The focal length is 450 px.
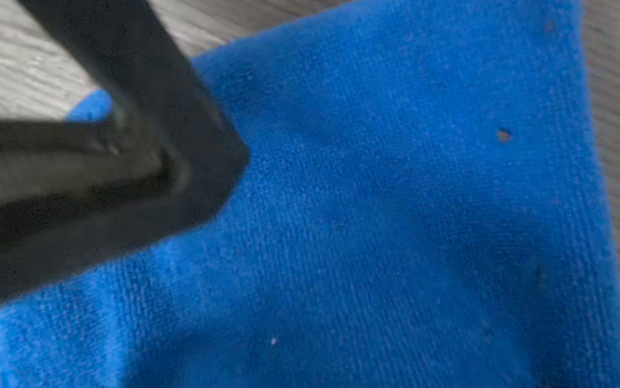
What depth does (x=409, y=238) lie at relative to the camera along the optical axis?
0.315 feet

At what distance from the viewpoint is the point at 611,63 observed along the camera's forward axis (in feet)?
0.342

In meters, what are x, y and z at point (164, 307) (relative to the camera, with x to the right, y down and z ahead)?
(-0.030, 0.022, 0.100)

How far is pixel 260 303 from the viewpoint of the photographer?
96mm

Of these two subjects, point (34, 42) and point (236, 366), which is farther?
point (34, 42)

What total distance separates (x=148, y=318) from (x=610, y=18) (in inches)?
4.88

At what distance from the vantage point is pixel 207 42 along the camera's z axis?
127 millimetres

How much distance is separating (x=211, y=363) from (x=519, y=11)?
9.3 centimetres

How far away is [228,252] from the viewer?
99mm

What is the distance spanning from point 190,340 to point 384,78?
66mm

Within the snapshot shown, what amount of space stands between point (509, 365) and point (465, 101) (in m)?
0.050

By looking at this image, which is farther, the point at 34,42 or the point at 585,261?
the point at 34,42

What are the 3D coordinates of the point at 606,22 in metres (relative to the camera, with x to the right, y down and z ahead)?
(0.072, -0.039, 0.103)

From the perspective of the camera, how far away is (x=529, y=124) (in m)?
0.091

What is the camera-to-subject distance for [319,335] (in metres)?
0.092

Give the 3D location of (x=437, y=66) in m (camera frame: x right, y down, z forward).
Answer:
(0.028, -0.026, 0.096)

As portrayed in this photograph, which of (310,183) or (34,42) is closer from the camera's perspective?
(310,183)

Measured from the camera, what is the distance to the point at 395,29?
0.098 m

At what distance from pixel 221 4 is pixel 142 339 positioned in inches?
3.18

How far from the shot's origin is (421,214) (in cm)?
9.7

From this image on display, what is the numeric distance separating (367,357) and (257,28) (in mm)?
83
